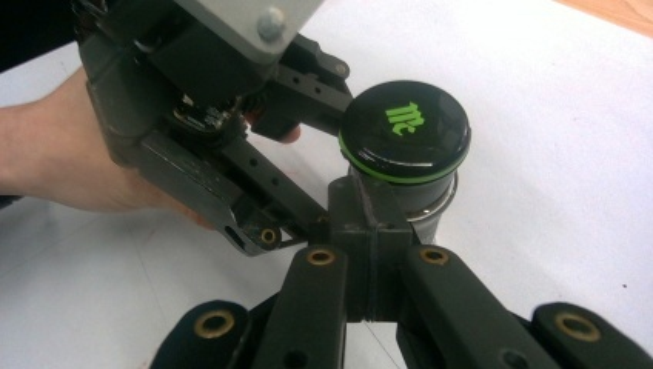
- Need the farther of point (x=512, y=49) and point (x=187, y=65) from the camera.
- Point (x=512, y=49).
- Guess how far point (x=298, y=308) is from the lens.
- Roughly 5.6 centimetres.
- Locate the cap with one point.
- (x=404, y=131)
